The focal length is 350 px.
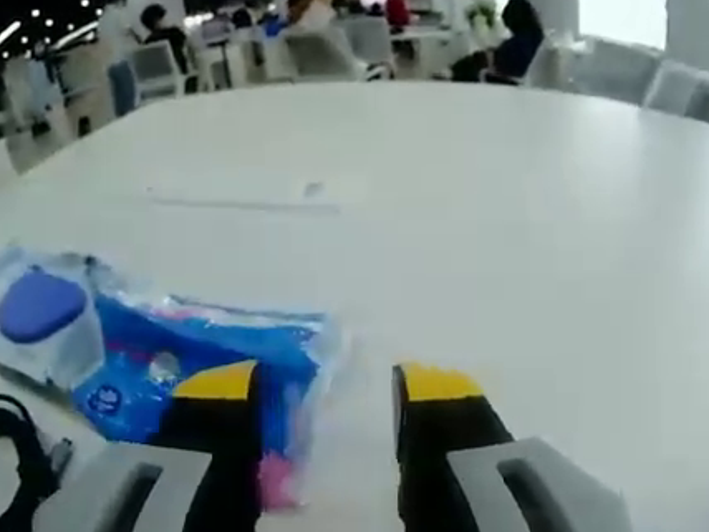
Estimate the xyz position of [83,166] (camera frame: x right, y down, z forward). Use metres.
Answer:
(-0.475, -0.158, 0.465)

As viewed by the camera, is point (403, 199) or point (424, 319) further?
point (403, 199)

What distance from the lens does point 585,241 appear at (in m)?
0.239

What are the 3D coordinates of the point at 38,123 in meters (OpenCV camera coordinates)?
(-4.050, -1.660, 2.859)

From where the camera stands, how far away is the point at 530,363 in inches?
6.54

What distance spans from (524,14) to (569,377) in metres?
2.279

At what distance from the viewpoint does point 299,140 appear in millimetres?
444

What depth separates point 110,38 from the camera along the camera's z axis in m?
2.238

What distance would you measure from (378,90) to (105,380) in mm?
710

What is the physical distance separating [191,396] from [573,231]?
287 millimetres

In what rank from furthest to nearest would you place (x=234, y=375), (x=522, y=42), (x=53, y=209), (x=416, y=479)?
(x=522, y=42) > (x=53, y=209) > (x=234, y=375) > (x=416, y=479)

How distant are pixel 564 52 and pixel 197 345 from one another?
291.4 cm

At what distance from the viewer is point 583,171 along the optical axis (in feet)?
1.102

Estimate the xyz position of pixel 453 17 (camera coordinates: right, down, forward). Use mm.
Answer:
(1529, -3504, 4011)

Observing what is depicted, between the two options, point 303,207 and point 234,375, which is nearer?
point 234,375

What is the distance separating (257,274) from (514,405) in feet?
0.588

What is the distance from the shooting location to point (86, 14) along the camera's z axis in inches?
113.98

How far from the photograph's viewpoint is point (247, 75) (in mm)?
3875

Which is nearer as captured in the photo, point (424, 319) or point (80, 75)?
point (424, 319)

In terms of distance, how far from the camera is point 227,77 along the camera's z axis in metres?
3.034

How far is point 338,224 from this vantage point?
27.9cm

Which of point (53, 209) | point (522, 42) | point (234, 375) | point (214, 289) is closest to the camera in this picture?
point (234, 375)

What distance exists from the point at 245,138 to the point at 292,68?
1.822 meters
